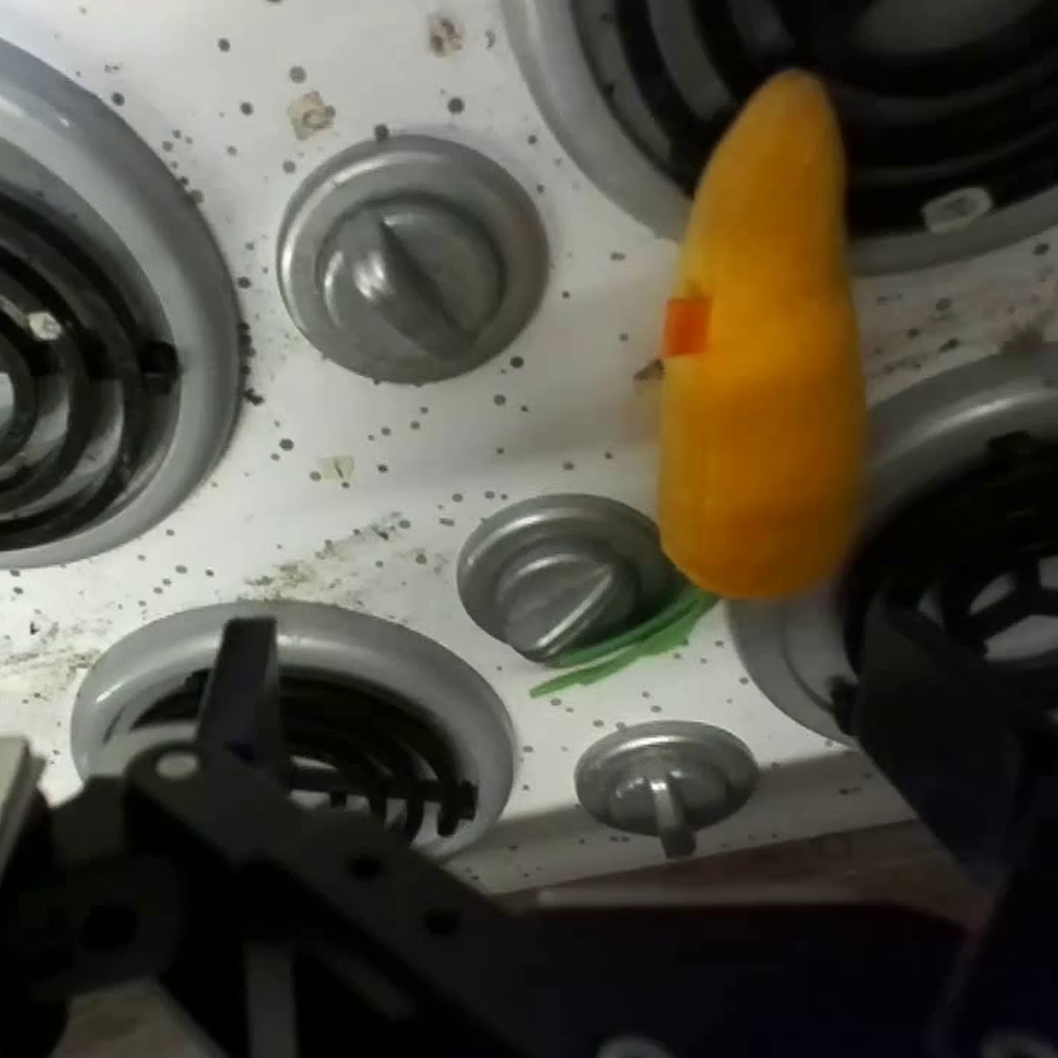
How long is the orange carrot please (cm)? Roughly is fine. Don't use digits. ten centimetres
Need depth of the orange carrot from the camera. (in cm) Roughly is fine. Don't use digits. eighteen centimetres
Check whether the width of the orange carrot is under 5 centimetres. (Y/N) Y
